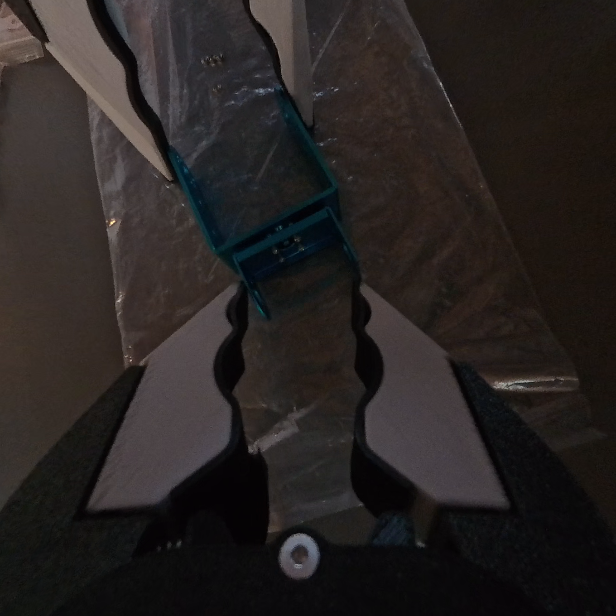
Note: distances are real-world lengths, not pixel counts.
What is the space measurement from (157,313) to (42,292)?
2.57 inches

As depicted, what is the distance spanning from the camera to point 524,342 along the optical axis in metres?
0.14

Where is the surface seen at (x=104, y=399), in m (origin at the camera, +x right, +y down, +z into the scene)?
(-0.045, 0.021, 0.081)

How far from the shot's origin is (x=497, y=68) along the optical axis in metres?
0.17

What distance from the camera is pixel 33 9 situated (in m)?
0.13

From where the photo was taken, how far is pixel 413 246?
15.8 cm

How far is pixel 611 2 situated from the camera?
0.17m

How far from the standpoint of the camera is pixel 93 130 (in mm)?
202

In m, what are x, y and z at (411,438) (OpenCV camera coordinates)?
(0.021, 0.026, 0.073)

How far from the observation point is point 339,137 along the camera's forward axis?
0.18 m

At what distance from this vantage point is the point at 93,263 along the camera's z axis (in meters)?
0.18

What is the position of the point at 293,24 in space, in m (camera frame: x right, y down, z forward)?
(-0.005, -0.107, 0.142)

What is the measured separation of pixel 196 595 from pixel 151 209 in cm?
17.5

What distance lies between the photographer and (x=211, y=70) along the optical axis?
0.20 meters

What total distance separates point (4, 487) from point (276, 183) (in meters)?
0.19
